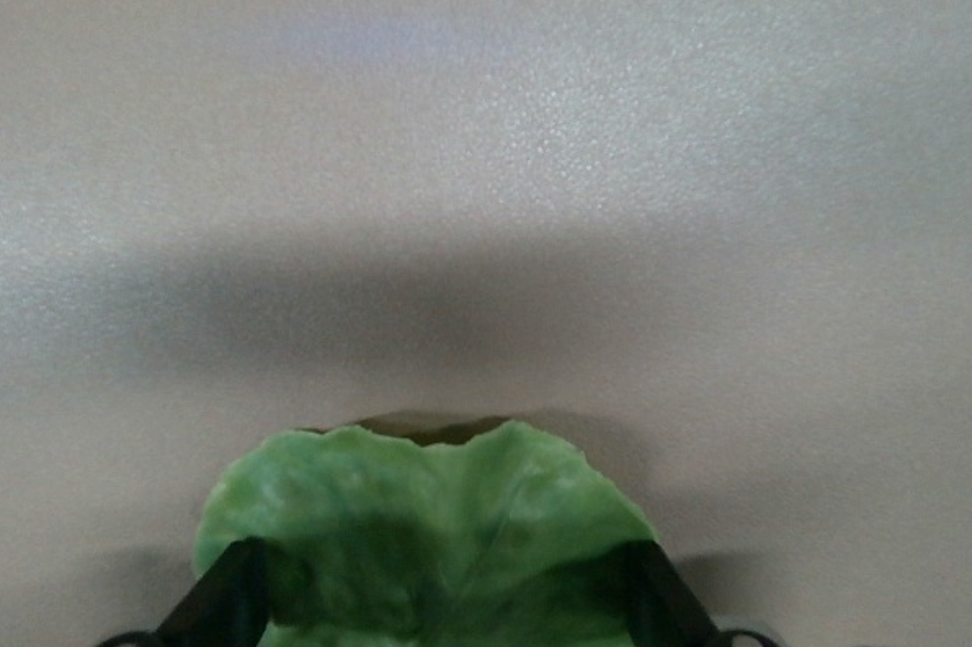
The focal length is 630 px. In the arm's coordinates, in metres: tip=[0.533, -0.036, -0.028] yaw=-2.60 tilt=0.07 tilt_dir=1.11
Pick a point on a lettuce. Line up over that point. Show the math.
Lettuce: pixel (427, 579)
Spot straight below the gripper: (447, 549)
Error right in the image: about -0.001 m
Error up in the image: about 0.008 m (as if seen from straight overhead; perspective puts the point's pixel below the landing spot)
Image right, in the arm's axes = (cos(yaw), sin(yaw)) = (cos(-2.60), sin(-2.60)) = (-0.857, -0.516)
Image up, in the arm's axes = (-sin(yaw), cos(yaw)) = (0.516, -0.857)
Move = error right * image right + error up * image up = -0.001 * (-0.857, -0.516) + 0.008 * (0.516, -0.857) = (0.005, -0.006) m
New position = tip + move = (0.533, -0.036) + (0.005, -0.006) = (0.538, -0.042) m
Distance to move = sqrt(0.005^2 + (-0.006)^2) = 0.008 m
Lined up already (within 0.02 m)? 0.008 < 0.02, so yes
